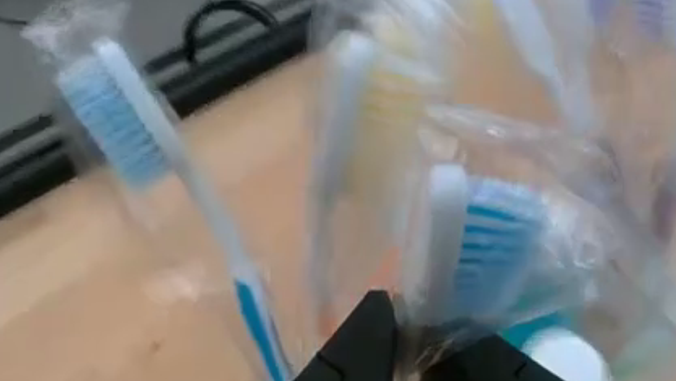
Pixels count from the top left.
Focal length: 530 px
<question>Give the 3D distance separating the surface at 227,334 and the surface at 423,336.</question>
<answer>~7.3 in</answer>
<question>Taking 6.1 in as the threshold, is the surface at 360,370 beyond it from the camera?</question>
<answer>no</answer>
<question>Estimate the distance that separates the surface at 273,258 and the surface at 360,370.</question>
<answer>~8.2 in</answer>
